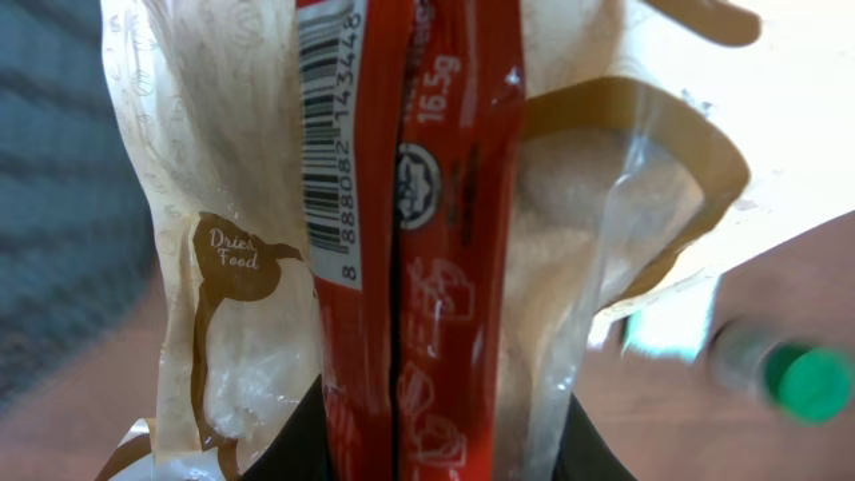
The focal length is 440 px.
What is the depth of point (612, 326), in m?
0.43
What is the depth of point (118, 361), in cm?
38.6
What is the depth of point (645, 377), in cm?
44.0
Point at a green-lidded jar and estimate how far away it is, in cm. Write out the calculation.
Pixel: (791, 372)
Endpoints: (769, 402), (793, 338)
Apparent span = √((793 − 769)² + (402 − 338)²) = 68 px
Real span ≈ 6.1 cm
Distance from the camera = focal length × real span / apparent span = 440 × 6.1 / 68 = 39.5 cm
